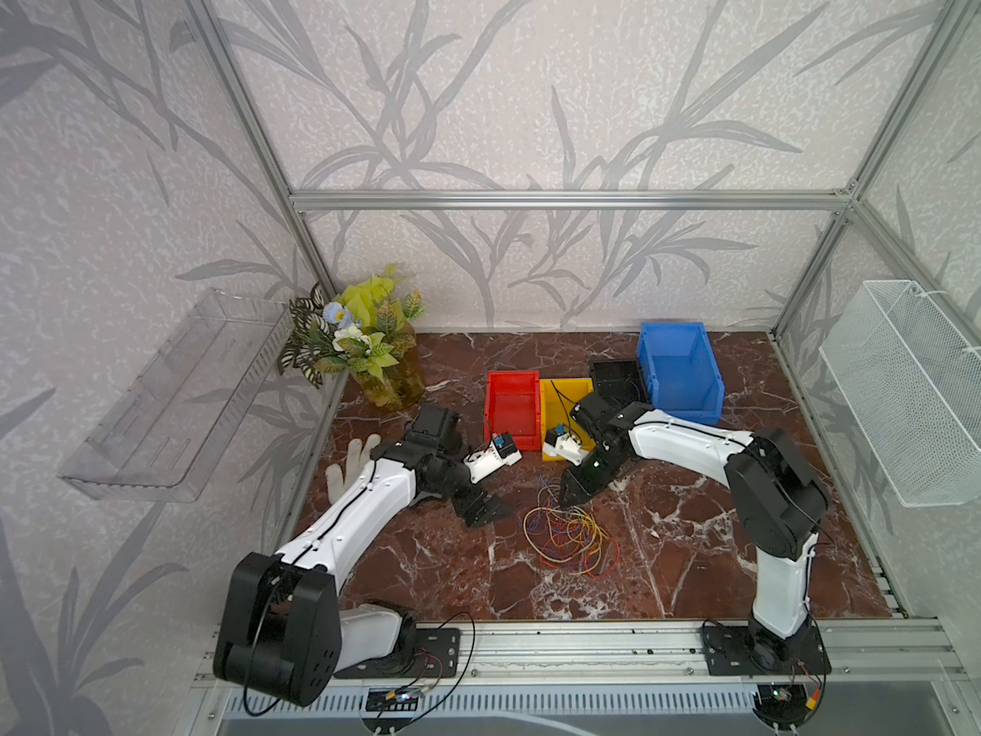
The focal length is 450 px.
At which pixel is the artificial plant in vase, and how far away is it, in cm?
(363, 330), 91.5 cm
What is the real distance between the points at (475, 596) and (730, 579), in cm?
46.7
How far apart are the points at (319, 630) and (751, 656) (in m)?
0.67
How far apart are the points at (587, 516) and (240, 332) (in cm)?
73.7
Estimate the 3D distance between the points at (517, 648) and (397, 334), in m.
0.64
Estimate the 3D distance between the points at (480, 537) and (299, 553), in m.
0.47
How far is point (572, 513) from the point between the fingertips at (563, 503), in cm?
3.0
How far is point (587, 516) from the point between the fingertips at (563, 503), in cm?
5.2
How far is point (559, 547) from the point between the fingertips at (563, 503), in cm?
8.1
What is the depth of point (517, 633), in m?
0.78
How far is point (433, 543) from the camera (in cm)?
87.3
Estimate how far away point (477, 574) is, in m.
0.83
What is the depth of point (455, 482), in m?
0.72
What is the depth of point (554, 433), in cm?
86.2
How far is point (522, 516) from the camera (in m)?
0.90
